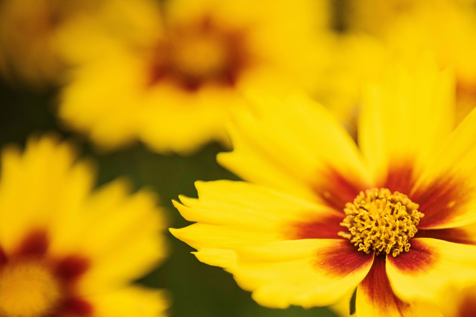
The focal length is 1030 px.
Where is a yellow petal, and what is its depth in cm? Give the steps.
Position in the image: (300, 272)
Edge pixels: (233, 273), (369, 267)
Span in the image = √((369 - 233)² + (273 - 267)²) = 136 px
Actual span ≈ 1.5 cm
Distance from the camera = focal length · actual span / span in the image = 1030 · 1.5 / 136 = 11.4 cm
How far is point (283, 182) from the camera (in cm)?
12.3
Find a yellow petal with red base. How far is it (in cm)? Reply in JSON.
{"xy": [475, 267], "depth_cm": 10.8}
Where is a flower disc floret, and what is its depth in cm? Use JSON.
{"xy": [381, 222], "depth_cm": 12.2}
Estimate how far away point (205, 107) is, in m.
0.180
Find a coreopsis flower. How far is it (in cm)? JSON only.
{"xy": [382, 210], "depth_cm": 12.3}
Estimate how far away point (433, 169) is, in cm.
12.3
